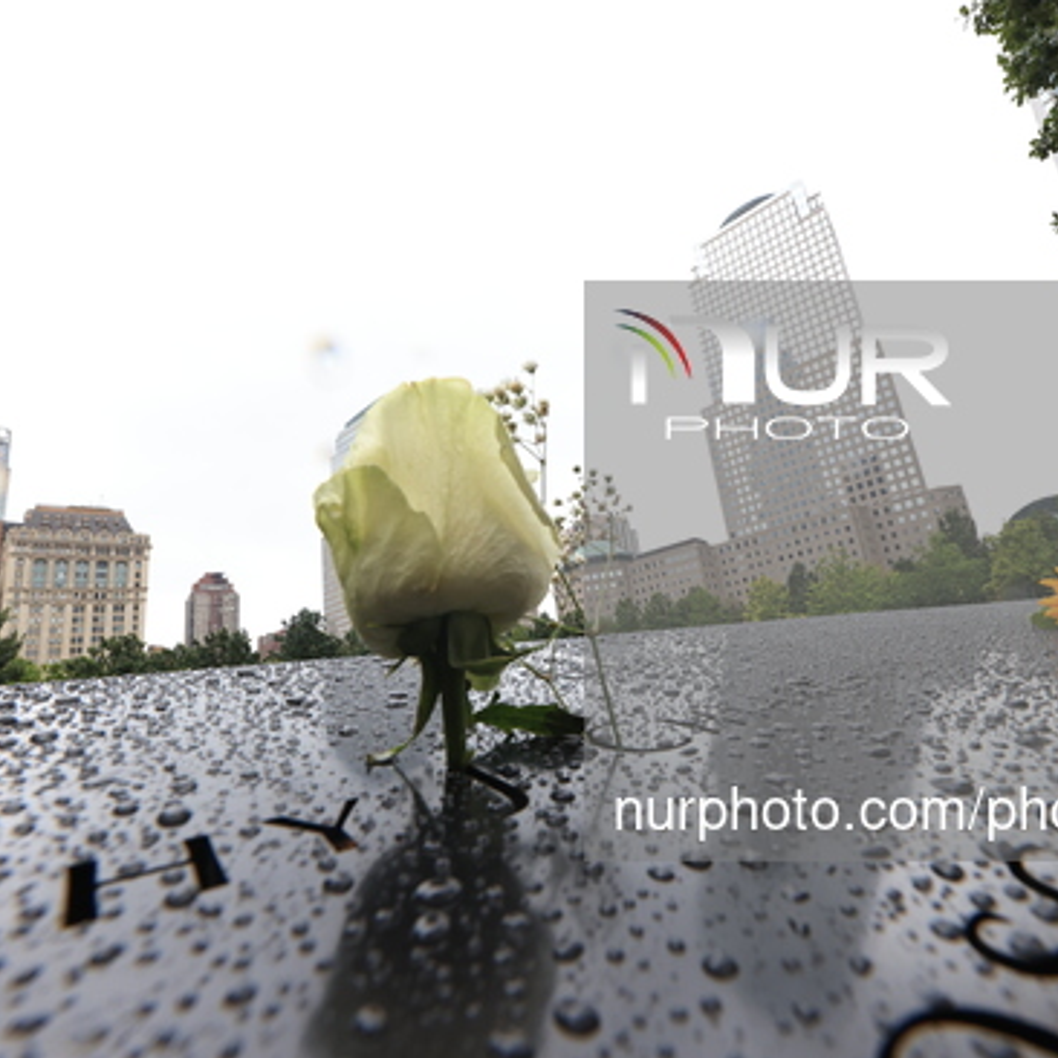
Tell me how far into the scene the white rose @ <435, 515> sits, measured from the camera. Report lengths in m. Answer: Somewhere near 0.163 meters.
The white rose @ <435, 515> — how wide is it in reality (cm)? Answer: Roughly 6.0 centimeters.
